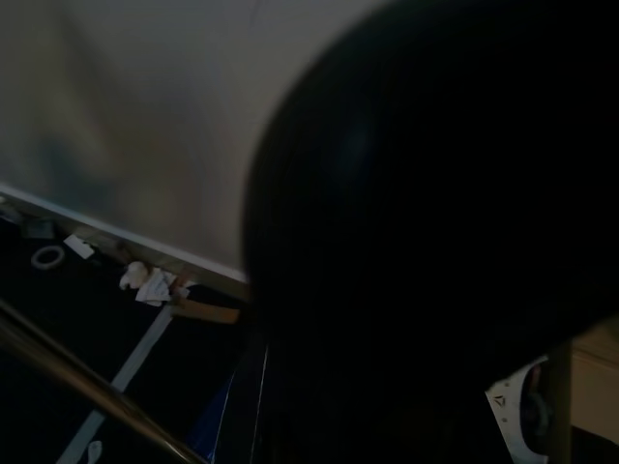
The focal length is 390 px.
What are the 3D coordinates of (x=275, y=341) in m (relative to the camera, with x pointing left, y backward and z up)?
(0.006, -0.082, -0.025)

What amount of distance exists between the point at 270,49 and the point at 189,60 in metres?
0.10

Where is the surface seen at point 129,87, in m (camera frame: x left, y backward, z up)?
(0.199, -0.440, 0.156)

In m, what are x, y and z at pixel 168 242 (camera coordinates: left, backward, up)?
(0.260, -0.744, -0.032)

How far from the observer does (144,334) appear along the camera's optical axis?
74.5cm

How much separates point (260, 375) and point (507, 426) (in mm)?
616

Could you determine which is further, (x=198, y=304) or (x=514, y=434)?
(x=198, y=304)

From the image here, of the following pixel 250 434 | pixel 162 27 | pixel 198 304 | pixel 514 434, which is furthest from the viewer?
pixel 198 304

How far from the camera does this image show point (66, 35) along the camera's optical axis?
1.361 feet

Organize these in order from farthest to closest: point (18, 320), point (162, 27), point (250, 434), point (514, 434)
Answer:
1. point (514, 434)
2. point (162, 27)
3. point (18, 320)
4. point (250, 434)

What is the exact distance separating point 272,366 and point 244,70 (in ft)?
1.11

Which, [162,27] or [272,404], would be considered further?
[162,27]

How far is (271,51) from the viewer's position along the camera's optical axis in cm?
33.5

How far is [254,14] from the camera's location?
12.43 inches

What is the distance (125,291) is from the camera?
0.80 m

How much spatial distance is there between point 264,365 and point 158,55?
1.298ft

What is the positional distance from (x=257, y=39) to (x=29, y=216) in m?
0.79

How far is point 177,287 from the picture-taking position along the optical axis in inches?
31.29

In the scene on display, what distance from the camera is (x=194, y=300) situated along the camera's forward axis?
785 mm

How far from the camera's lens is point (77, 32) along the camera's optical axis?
0.41 m

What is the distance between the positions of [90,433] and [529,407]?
68.2 cm

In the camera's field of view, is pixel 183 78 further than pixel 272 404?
Yes

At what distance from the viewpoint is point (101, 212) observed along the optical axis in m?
0.76
